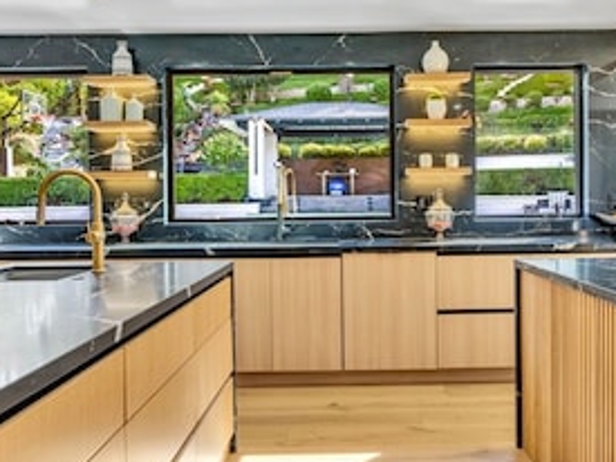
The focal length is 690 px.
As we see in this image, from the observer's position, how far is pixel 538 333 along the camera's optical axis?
2844 mm

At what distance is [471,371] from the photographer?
4414 millimetres

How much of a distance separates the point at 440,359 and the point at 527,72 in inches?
86.7

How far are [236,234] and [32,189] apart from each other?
1.53 metres

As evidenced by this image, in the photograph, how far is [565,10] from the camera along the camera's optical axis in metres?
4.28

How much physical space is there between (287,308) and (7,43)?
9.12ft

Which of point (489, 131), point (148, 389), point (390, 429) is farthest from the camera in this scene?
point (489, 131)

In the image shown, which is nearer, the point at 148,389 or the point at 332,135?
the point at 148,389

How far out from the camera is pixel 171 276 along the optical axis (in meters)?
2.63

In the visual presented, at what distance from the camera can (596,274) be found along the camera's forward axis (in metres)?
2.32

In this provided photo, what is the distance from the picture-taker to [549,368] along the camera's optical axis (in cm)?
270

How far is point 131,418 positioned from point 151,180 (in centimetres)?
340

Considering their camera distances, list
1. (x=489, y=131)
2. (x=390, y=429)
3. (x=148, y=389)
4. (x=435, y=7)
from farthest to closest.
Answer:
(x=489, y=131) > (x=435, y=7) > (x=390, y=429) > (x=148, y=389)

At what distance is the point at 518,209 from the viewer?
4972 millimetres

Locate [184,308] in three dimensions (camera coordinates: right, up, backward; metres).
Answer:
(-0.41, -0.26, -2.42)

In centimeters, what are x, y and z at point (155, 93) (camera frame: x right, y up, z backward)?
(-108, 100, -502)

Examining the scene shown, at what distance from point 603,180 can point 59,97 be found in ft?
13.1

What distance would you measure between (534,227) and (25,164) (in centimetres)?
374

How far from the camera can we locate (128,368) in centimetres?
182

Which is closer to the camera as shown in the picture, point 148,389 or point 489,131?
point 148,389

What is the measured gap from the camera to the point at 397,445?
3.27 m

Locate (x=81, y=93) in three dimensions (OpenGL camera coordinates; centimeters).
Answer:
(-162, 101, -511)

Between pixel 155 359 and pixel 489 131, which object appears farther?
pixel 489 131
